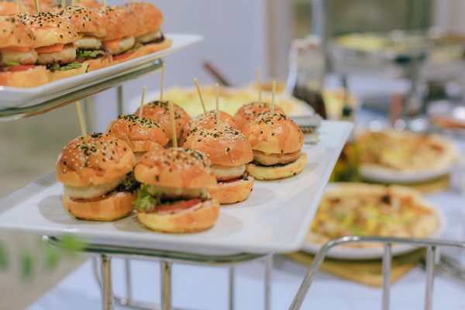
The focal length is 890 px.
### how long the burger bottom bun at 183,219 is?
Around 5.6 centimetres.

### Sanity check: how long is the burger top bun at 175,169 really?
Around 5.7 centimetres.

### How far is it from the burger bottom bun at 183,219 over to the tomato slice at 178,205?
Around 2.5 centimetres.

### is the mini burger at 175,191 thinner than 3 centimetres across
(Y/N)
N.

